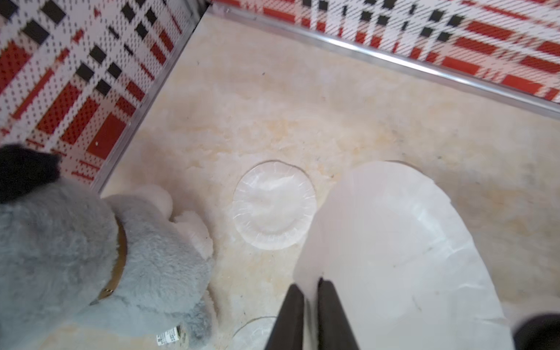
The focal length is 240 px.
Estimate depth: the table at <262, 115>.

Estimated at 406mm.

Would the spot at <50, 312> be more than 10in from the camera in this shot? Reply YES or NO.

NO

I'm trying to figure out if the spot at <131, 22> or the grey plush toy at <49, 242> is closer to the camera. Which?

The grey plush toy at <49, 242> is closer.

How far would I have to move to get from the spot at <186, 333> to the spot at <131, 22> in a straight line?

About 428mm apart.

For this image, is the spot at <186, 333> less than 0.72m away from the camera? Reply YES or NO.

YES

